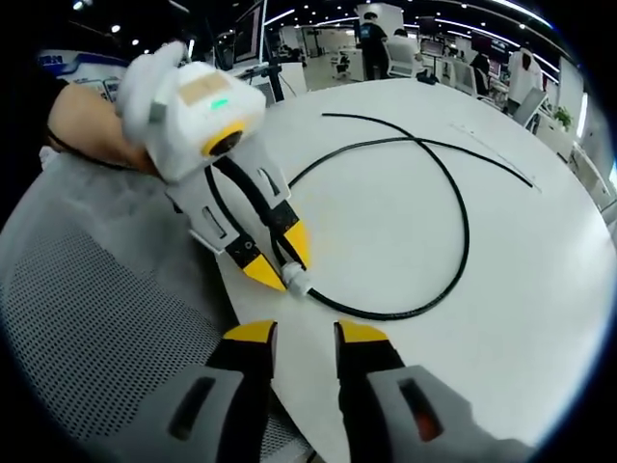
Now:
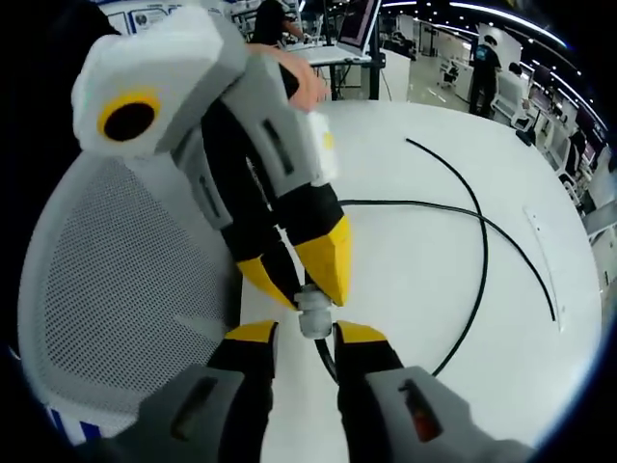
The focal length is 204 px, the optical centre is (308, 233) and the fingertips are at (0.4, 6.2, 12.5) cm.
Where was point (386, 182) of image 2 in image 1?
[318, 148]
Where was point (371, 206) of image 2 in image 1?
[312, 171]
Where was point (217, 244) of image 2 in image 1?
[183, 275]
